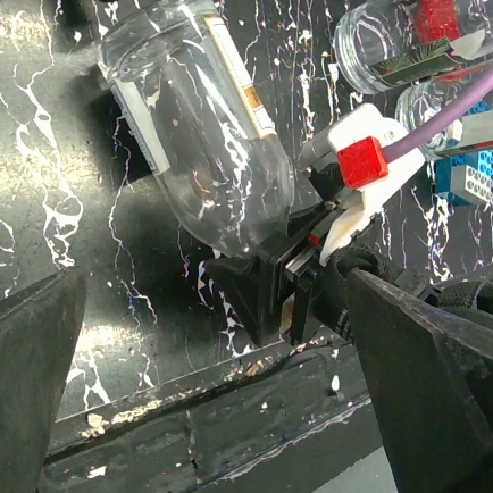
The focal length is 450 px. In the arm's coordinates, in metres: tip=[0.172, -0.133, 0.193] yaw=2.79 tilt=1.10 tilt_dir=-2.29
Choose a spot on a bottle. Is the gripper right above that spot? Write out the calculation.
Bottle: pixel (452, 14)
Where the gripper would land: (59, 275)
Offset right in the picture ~ 0.280 m
Offset up in the picture ~ 0.225 m
Picture right, in the arm's axes = (cos(yaw), sin(yaw)) = (cos(2.79), sin(2.79)) = (-0.939, 0.344)
Picture up, in the arm's axes = (-sin(yaw), cos(yaw)) = (-0.344, -0.939)
Move = offset right * picture right + offset up * picture up = 0.280 * (-0.939, 0.344) + 0.225 * (-0.344, -0.939) = (-0.340, -0.115) m
Target = tip + move = (0.172, -0.133) + (-0.340, -0.115) = (-0.168, -0.248) m
Length of the move = sqrt((-0.340)**2 + (-0.115)**2) = 0.359 m
Lined up (within 0.02 m)? 0.359 >= 0.02, so no
